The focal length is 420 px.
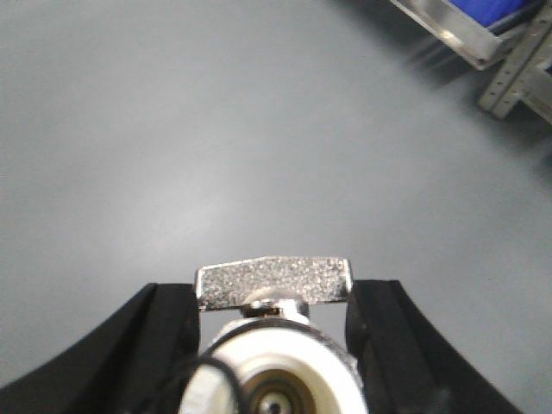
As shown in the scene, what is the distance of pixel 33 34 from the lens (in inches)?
64.09

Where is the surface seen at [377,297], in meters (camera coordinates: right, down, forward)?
(0.027, 0.027, 0.103)

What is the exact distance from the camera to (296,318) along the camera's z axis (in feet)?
0.390

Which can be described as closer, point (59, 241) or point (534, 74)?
point (534, 74)

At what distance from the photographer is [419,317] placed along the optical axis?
9.7 cm

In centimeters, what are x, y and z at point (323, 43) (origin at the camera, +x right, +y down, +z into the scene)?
(22.3, -56.0, 165.3)

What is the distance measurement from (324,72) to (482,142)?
59.1cm

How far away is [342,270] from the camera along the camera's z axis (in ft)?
0.551

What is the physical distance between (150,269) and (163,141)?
1.601ft

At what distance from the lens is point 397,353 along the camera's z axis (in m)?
0.084

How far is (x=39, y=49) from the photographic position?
1585 mm

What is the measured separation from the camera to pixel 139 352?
8.8cm

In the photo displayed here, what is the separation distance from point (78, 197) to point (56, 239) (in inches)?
5.56

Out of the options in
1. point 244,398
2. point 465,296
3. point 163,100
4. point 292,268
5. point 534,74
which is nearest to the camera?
point 244,398

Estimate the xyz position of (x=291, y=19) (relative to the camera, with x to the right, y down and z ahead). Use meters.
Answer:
(0.100, -0.679, 1.721)

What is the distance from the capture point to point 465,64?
1.536m

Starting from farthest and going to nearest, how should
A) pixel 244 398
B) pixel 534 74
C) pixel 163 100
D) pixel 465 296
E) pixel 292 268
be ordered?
pixel 163 100 → pixel 465 296 → pixel 534 74 → pixel 292 268 → pixel 244 398

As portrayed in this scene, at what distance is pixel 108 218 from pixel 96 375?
1.176m

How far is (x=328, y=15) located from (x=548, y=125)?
894mm

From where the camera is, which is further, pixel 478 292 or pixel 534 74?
pixel 478 292

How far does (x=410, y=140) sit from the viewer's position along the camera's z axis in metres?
1.432

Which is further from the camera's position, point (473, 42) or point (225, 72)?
point (225, 72)

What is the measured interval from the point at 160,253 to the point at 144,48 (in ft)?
3.007
